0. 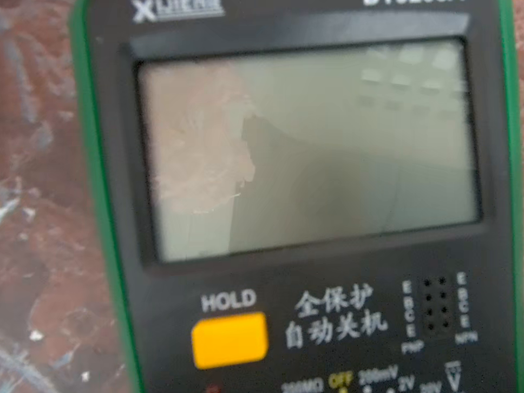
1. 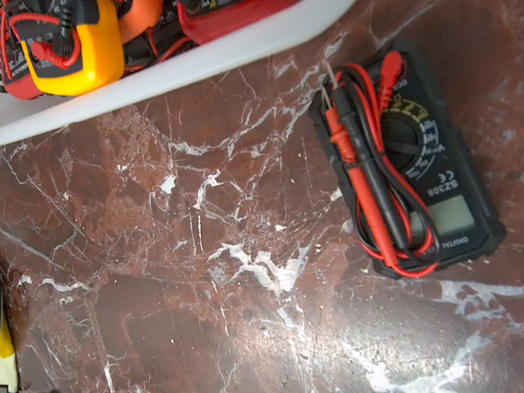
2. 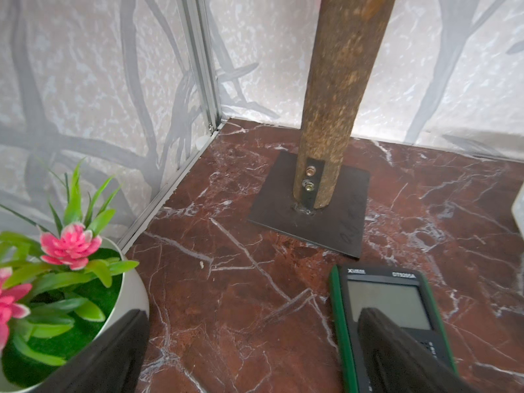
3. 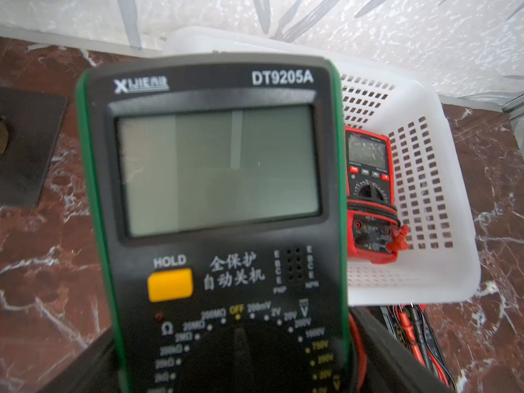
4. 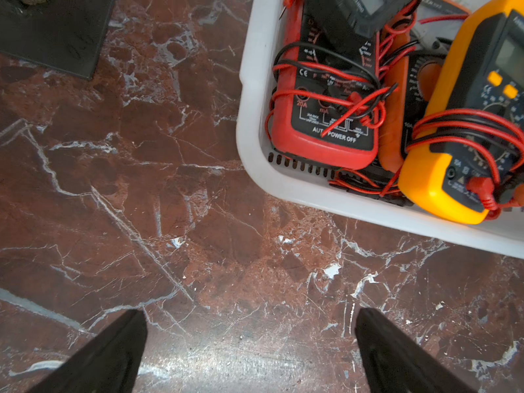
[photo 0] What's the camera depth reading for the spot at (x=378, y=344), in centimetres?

The spot at (x=378, y=344) sits 6.5cm from the camera.

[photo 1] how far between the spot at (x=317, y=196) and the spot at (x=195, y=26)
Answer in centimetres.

Taking depth into account, the spot at (x=317, y=196) and the spot at (x=195, y=26) are 13.6cm apart.

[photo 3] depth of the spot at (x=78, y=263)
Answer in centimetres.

The photo places the spot at (x=78, y=263) at a depth of 23.9cm.

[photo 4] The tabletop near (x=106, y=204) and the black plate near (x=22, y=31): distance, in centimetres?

Measured point to point, the tabletop near (x=106, y=204) and the black plate near (x=22, y=31) are 16.5cm apart.

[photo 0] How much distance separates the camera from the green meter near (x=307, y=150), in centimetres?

The camera sees the green meter near (x=307, y=150) at a depth of 6.9cm.

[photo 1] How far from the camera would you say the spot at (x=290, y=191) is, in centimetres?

From the look of it, the spot at (x=290, y=191) is 25.4cm from the camera.

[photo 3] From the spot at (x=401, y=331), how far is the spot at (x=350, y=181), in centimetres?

The estimated distance from the spot at (x=350, y=181) to the spot at (x=401, y=331) is 18.5cm.

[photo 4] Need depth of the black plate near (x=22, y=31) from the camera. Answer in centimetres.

Relative to the camera, the black plate near (x=22, y=31) sits at a depth of 18.6cm.

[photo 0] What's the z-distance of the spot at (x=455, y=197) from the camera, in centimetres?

The spot at (x=455, y=197) lies at roughly 6.5cm from the camera.

